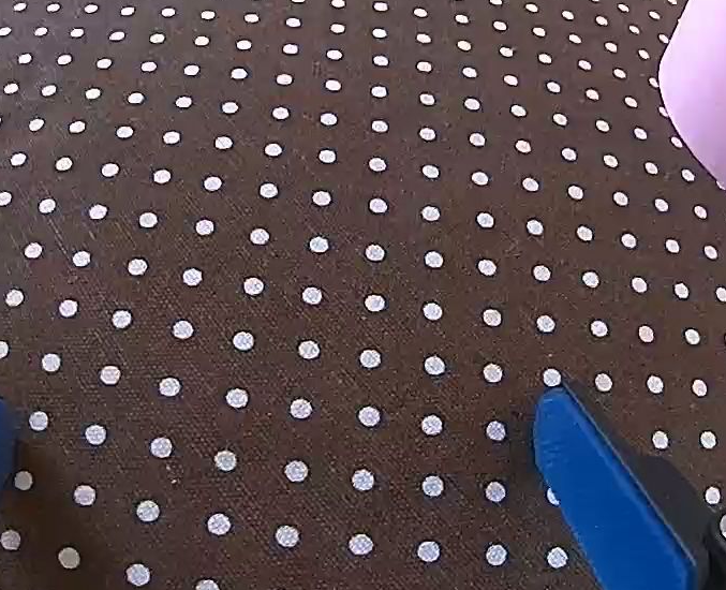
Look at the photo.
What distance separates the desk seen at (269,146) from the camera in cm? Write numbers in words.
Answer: Fourteen centimetres
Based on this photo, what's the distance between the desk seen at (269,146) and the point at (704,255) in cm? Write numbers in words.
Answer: Eleven centimetres
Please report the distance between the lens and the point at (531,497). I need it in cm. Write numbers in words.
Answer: Eleven centimetres
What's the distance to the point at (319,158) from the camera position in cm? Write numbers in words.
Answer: Fourteen centimetres
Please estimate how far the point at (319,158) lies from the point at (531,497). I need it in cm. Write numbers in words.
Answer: Eight centimetres
